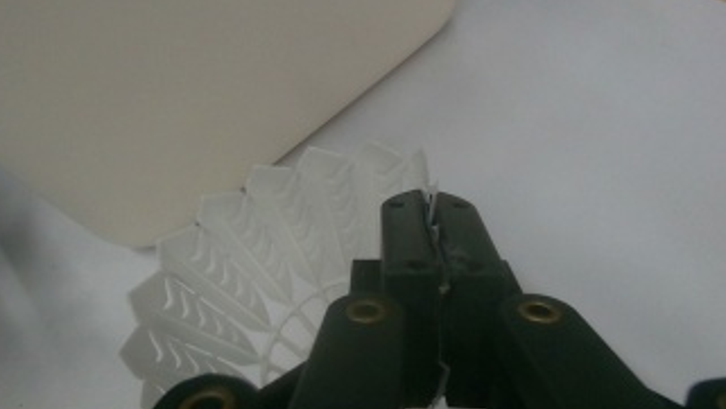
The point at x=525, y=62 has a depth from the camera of 11.1 inches.
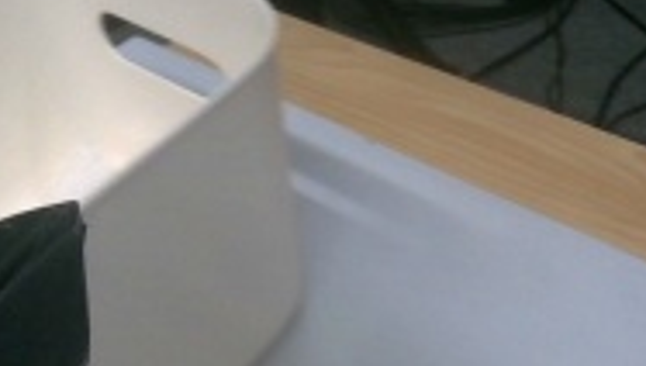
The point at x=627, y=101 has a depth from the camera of 55.3 inches.
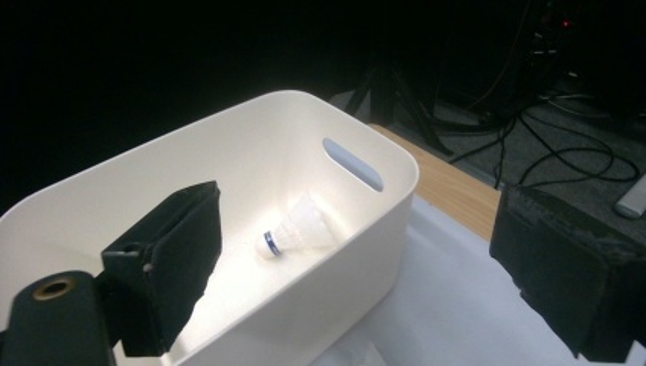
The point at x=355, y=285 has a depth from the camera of 9.3 inches.
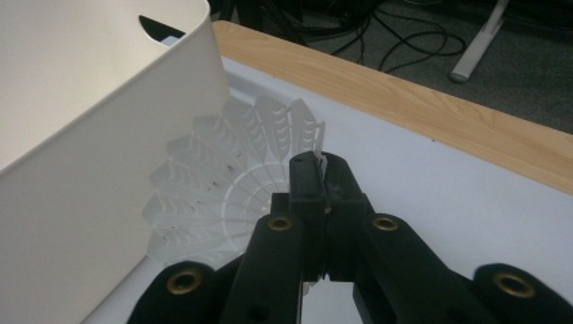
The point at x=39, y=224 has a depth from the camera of 5.9 inches.
